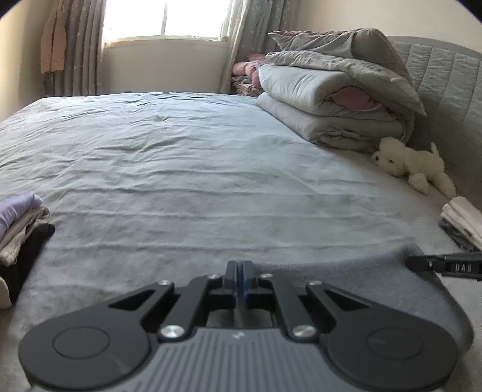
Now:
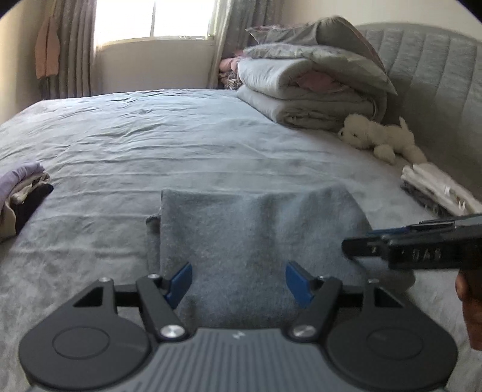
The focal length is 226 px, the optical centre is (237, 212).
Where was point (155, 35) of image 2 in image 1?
[166, 34]
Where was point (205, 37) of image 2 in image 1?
[218, 38]
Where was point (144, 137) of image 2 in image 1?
[166, 156]
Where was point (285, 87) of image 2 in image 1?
[320, 103]
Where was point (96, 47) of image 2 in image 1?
[105, 44]
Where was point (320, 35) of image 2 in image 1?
[355, 47]
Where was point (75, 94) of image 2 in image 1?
[81, 91]
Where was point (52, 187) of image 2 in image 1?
[53, 228]
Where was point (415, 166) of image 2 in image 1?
[453, 202]
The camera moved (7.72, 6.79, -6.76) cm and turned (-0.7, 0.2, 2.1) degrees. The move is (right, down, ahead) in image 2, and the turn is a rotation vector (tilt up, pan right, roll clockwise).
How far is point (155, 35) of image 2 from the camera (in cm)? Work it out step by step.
Match in image 1: (166, 34)
Lens distortion: too large to triangulate
Depth by eye ≈ 177.6 cm
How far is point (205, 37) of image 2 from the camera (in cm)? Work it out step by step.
Match in image 1: (218, 38)
Lens distortion: too large to triangulate
Depth by eye ≈ 190.9 cm
